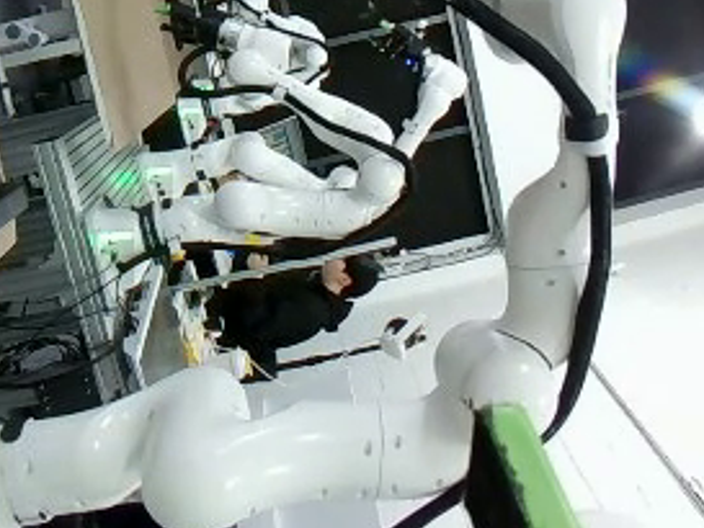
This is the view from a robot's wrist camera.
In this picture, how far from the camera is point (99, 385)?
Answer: Point (99, 385) sits about 206 cm away.
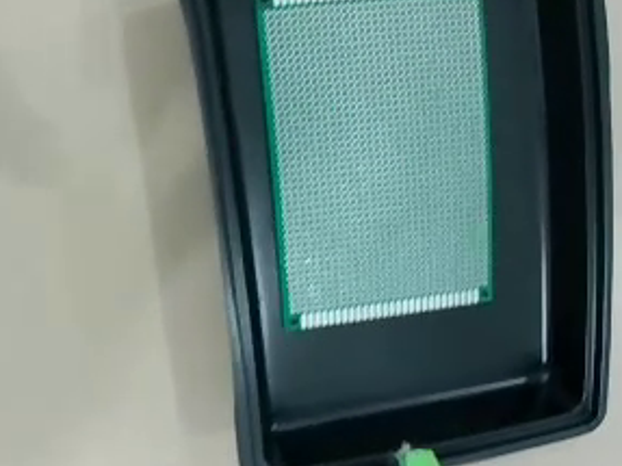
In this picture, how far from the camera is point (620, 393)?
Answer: Point (620, 393) sits about 32 cm away.
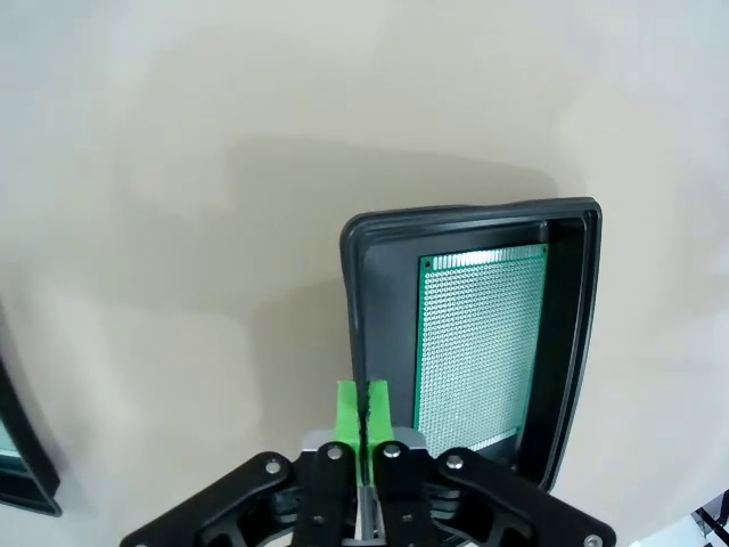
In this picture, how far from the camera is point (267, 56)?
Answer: Point (267, 56) sits about 17 cm away.
